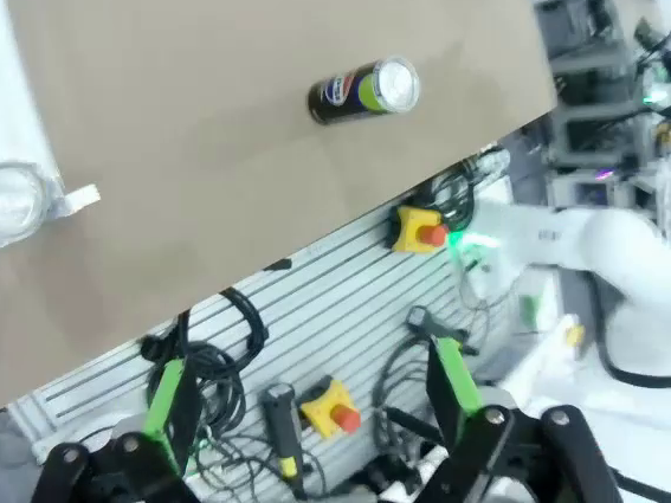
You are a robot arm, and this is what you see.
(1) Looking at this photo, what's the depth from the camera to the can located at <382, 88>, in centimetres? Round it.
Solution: 39 centimetres
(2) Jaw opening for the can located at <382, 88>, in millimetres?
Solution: 53 millimetres
